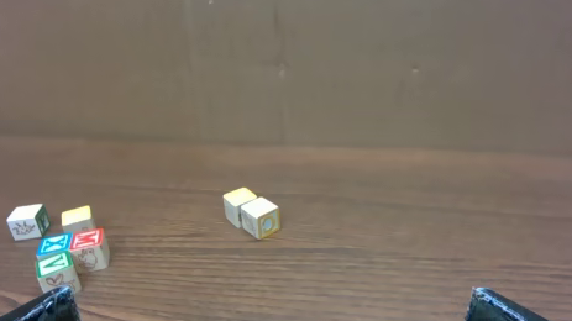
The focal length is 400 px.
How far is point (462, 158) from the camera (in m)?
0.559
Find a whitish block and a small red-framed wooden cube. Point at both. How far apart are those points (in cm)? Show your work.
Whitish block: at (261, 215), depth ~ 41.7 cm
Small red-framed wooden cube: at (90, 252), depth ~ 39.1 cm
Offset across the image ~ 17.0 cm
Depth offset = 41.7 - 39.1 = 2.6 cm
Total distance = sqrt(offset across the image**2 + depth offset**2) = sqrt(17.0**2 + 2.6**2) = 17.2 cm
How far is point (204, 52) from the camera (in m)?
0.633
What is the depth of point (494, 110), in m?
0.557
